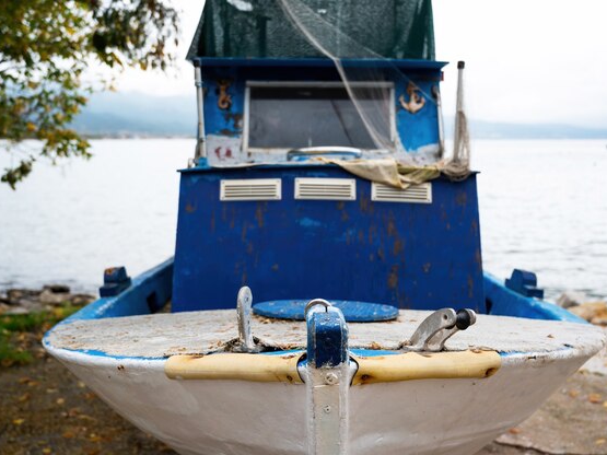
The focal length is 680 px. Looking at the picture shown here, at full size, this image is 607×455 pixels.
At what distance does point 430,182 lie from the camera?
185 inches

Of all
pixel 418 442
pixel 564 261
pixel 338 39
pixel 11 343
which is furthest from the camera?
pixel 564 261

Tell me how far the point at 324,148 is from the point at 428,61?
1132 mm

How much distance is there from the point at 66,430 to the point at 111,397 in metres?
2.55

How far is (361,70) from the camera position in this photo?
18.4 ft

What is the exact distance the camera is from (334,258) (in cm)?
472

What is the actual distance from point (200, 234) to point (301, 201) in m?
0.73

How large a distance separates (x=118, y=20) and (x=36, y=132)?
3124 mm

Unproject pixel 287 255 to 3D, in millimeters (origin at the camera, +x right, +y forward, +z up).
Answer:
(-113, 4741, -193)

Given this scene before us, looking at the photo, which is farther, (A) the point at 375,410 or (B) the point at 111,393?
(B) the point at 111,393

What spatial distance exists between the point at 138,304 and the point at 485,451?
9.96 ft

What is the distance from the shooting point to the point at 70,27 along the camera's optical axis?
341 inches

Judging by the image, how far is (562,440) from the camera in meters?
5.37

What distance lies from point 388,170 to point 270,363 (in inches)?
94.9

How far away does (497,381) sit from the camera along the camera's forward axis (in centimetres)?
292

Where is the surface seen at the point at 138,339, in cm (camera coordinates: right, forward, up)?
(-80, 331, -54)

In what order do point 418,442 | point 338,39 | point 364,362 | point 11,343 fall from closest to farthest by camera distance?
1. point 364,362
2. point 418,442
3. point 338,39
4. point 11,343

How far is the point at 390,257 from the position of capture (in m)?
4.71

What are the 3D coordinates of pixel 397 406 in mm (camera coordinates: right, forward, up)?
(384, 2784, -730)

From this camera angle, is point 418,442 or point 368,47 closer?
point 418,442

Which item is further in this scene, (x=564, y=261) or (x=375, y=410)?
(x=564, y=261)

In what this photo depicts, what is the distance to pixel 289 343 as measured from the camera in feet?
9.51

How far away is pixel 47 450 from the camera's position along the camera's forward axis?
16.9 ft
